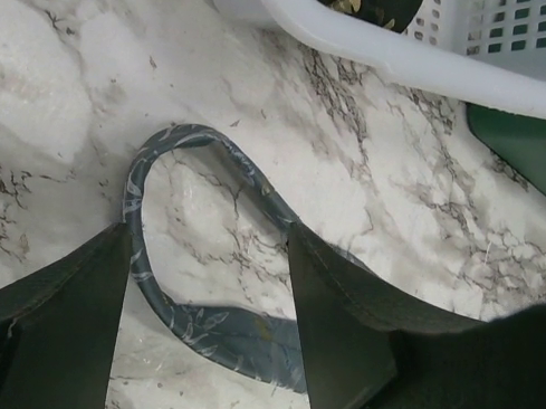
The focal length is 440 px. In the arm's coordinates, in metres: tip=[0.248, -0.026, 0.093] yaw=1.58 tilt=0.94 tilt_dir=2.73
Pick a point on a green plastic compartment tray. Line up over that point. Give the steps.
Green plastic compartment tray: at (542, 149)
Where the gripper would land: (138, 208)
Error right in the picture ≈ 0.279 m
Error up in the picture ≈ 0.031 m
Picture right, in the arm's axes = (cos(yaw), sin(yaw)) = (cos(1.58), sin(1.58)) = (-0.009, 1.000)
Picture up, in the arm's axes = (-sin(yaw), cos(yaw)) = (-1.000, -0.009)
Move = error right * picture right + error up * picture up = 0.279 * (-0.009, 1.000) + 0.031 * (-1.000, -0.009) = (-0.034, 0.279) m
Target = tip + move = (0.248, -0.026) + (-0.034, 0.279) = (0.214, 0.253) m
Length of the move = sqrt((-0.034)^2 + 0.279^2) = 0.281 m
Already lined up (within 0.02 m)? 0.281 >= 0.02, so no
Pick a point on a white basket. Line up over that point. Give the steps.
White basket: at (491, 40)
Where the gripper would land: (138, 208)
Error right in the picture ≈ 0.236 m
Error up in the picture ≈ 0.105 m
Picture right, in the arm's axes = (cos(yaw), sin(yaw)) = (cos(1.58), sin(1.58)) = (-0.009, 1.000)
Picture up, in the arm's axes = (-sin(yaw), cos(yaw)) = (-1.000, -0.009)
Move = error right * picture right + error up * picture up = 0.236 * (-0.009, 1.000) + 0.105 * (-1.000, -0.009) = (-0.107, 0.235) m
Target = tip + move = (0.248, -0.026) + (-0.107, 0.235) = (0.141, 0.209) m
Length of the move = sqrt((-0.107)^2 + 0.235^2) = 0.258 m
Already lined up (within 0.02 m)? 0.258 >= 0.02, so no
